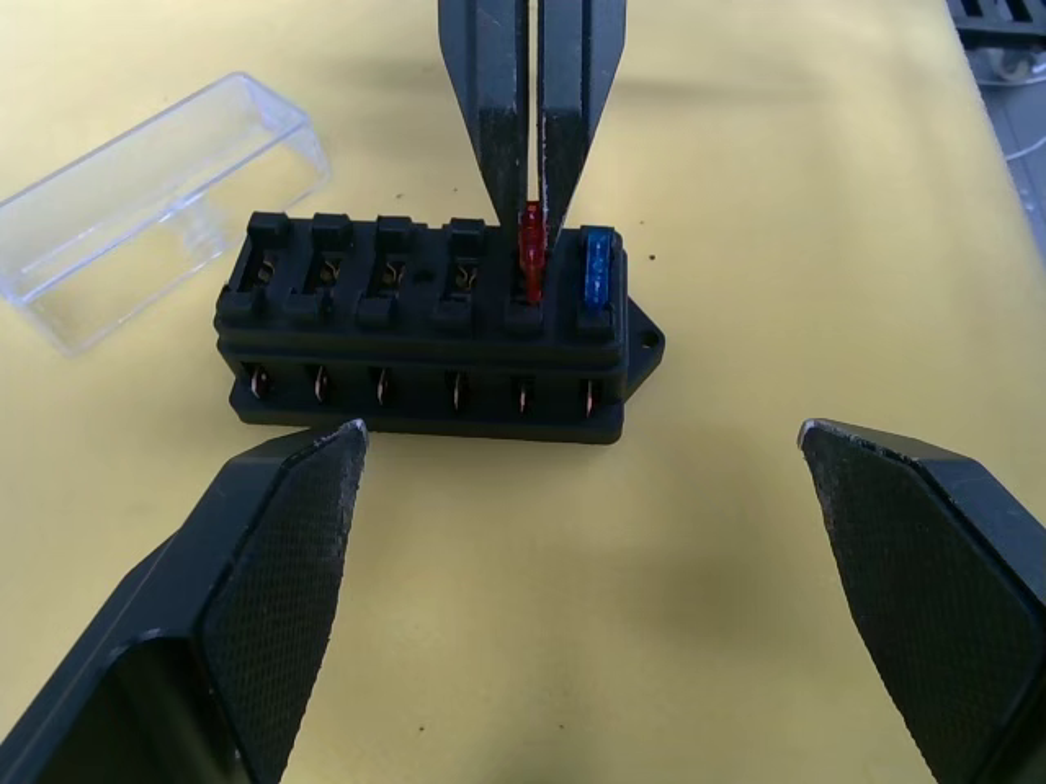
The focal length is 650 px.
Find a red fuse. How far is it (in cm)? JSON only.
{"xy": [531, 224], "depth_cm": 12.9}
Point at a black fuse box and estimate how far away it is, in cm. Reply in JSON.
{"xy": [394, 322], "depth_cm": 13.4}
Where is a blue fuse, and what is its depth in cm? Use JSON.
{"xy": [600, 237], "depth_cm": 13.6}
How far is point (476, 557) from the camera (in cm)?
13.2
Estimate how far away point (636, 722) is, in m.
0.114
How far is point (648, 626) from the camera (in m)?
0.122
